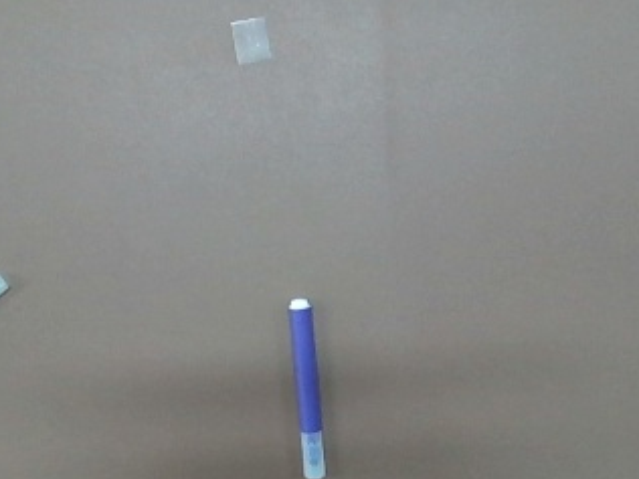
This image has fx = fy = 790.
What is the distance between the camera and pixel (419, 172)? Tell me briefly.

Looks like 56.1 cm.

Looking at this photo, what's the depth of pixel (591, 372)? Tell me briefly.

It's 57.1 cm away.

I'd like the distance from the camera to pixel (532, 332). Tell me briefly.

It's roughly 56.9 cm from the lens.

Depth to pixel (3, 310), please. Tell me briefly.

Depth: 56.3 cm.

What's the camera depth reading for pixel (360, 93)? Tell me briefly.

Looks like 55.7 cm.

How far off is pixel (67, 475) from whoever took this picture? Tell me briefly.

Roughly 57.1 cm from the viewpoint.

